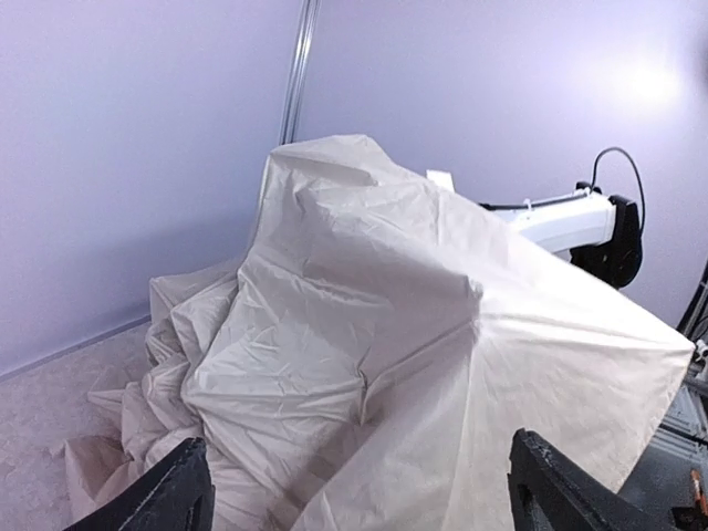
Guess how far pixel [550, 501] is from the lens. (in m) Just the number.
0.070
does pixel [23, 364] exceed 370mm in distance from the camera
Yes.
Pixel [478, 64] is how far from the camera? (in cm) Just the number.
69.2
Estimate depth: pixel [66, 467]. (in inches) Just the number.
15.3
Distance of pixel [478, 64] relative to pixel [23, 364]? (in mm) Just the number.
1065
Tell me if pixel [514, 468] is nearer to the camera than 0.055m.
No.
